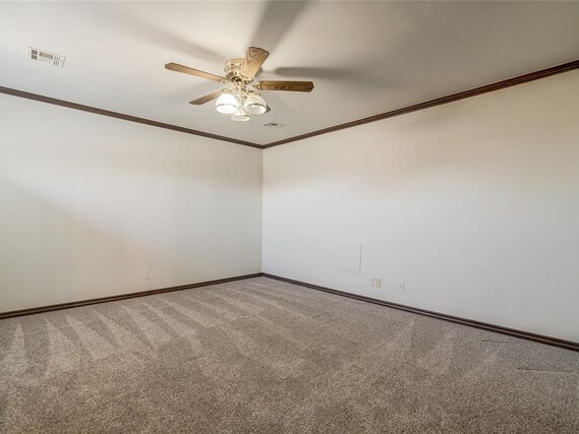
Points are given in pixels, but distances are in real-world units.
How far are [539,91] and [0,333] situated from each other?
18.9ft

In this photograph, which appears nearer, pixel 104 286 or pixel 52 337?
pixel 52 337

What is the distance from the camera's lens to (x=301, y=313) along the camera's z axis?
3671mm

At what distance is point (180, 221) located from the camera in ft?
15.6

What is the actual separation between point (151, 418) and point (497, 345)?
2.97 metres

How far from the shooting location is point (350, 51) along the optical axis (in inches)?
102

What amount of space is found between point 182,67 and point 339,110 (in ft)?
7.47

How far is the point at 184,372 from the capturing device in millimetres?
2252

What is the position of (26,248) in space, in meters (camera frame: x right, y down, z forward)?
(-3.08, 0.37, 3.45)

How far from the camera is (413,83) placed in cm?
320

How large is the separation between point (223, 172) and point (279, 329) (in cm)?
314

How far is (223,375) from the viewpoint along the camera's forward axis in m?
2.22

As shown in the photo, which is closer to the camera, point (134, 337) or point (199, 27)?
point (199, 27)

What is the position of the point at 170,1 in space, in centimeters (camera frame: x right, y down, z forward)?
(-81, -146, 200)

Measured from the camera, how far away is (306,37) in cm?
238

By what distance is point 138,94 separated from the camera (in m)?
3.45

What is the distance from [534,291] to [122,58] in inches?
176

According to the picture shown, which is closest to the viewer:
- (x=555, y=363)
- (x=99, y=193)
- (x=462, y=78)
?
(x=555, y=363)

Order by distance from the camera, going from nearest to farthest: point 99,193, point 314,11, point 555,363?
point 314,11, point 555,363, point 99,193

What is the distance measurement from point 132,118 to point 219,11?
2.75 metres

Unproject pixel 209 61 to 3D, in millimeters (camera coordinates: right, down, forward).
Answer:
(-747, -1441, 2753)

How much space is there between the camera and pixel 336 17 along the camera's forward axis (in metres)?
2.17

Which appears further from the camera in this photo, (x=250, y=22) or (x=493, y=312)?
(x=493, y=312)
